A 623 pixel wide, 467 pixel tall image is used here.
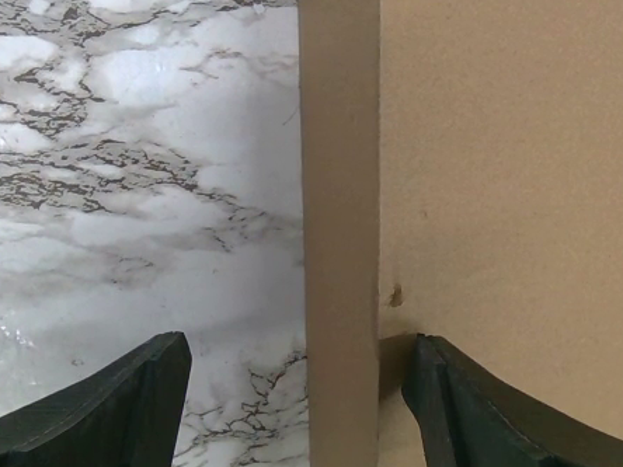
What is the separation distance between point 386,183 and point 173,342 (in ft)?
0.22

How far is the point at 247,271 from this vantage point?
7.54 inches

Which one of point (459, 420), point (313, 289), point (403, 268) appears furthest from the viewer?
point (313, 289)

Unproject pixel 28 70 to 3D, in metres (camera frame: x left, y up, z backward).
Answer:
(0.081, 0.046, -0.162)

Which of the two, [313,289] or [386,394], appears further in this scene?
[313,289]

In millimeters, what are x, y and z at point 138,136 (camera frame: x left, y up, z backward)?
(54, 30, -174)

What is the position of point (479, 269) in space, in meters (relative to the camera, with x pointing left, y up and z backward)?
(-0.046, -0.010, -0.150)

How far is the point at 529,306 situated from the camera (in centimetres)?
15.7

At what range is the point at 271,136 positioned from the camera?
18.8 cm

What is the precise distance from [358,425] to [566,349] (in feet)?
0.22

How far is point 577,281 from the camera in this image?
161mm

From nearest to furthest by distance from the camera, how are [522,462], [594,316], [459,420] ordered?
[522,462], [459,420], [594,316]

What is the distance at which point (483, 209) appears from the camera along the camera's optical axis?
0.15 m

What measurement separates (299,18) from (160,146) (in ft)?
0.20

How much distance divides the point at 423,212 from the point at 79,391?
9.1cm

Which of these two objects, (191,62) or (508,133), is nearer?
(508,133)

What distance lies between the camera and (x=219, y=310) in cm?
19.0

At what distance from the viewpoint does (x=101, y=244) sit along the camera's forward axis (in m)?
0.17

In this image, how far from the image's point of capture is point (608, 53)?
0.502ft

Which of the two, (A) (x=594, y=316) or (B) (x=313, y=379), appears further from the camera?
(B) (x=313, y=379)

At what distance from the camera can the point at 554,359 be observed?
6.40 inches

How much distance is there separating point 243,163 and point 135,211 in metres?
0.04

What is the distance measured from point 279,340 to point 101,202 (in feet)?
0.25
